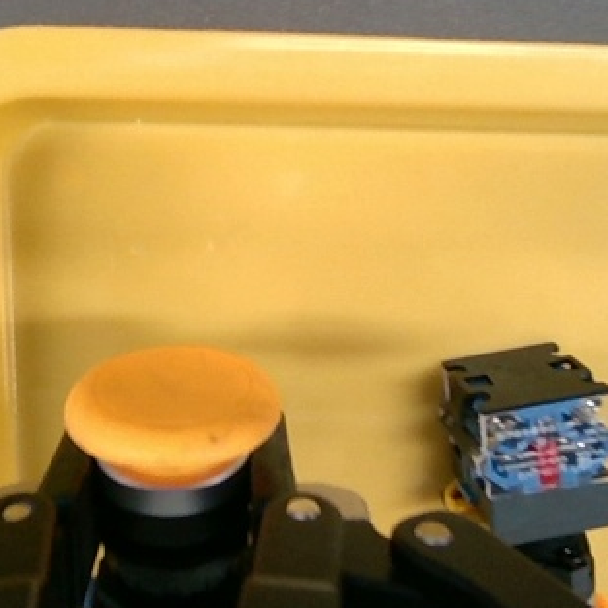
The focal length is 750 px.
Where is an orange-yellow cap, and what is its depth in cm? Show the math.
Location: (173, 416)
Opposite edges: (65, 416), (280, 416)
Apparent size = 280 - 65 = 215 px
True size ≈ 3.9 cm
Depth = focal length * true size / apparent size = 750 * 3.9 / 215 = 13.6 cm
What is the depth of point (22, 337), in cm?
19.7
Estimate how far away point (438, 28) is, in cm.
18.8
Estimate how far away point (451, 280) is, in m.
0.203
